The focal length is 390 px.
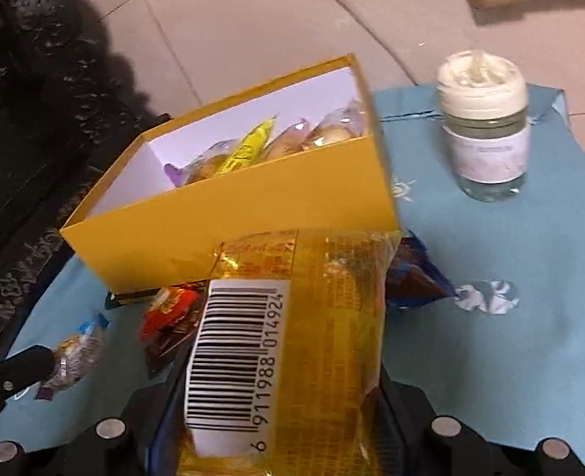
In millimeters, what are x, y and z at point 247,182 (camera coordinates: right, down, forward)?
(-34, -42, 289)

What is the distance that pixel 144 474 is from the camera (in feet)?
0.198

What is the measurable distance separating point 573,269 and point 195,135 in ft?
1.569

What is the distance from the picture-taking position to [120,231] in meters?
0.339

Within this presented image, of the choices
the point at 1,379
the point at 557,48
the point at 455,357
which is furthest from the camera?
the point at 557,48

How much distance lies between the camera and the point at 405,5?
0.470 meters

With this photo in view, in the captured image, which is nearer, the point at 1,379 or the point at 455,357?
the point at 1,379

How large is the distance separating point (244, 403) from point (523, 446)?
18.2 centimetres

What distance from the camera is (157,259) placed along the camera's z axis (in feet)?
1.181

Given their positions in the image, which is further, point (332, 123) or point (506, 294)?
point (332, 123)

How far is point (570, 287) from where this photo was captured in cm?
23.0

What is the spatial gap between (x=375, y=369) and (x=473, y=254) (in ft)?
0.781

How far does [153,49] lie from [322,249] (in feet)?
2.027

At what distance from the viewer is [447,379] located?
223 mm

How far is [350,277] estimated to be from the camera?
0.113m

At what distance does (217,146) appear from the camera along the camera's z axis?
382mm

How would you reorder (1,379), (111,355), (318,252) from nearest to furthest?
1. (318,252)
2. (1,379)
3. (111,355)

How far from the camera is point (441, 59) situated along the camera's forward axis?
1.683ft

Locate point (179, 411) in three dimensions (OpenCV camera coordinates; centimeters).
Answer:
(-2.7, 4.2, 8.4)

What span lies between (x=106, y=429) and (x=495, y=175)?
331 millimetres

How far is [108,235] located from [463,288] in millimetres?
321

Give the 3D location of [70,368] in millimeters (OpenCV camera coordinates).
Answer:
(-134, 78, 196)

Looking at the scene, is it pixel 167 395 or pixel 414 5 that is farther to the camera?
pixel 414 5
